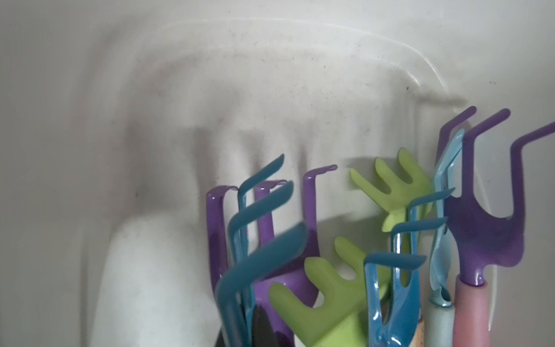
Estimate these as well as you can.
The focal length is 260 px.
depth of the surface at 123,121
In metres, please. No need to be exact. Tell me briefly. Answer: The surface at 123,121 is at a depth of 0.11 metres.
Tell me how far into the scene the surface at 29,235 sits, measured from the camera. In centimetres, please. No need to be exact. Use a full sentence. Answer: The distance from the camera to the surface at 29,235 is 9 centimetres.
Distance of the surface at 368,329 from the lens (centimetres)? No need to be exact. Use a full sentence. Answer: From the lens, the surface at 368,329 is about 14 centimetres away.
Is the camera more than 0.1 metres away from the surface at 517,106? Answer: Yes
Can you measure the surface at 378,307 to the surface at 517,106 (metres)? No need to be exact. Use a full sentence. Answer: A straight line from the surface at 378,307 to the surface at 517,106 would be 0.16 metres long.
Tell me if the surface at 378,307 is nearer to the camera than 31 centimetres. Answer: Yes
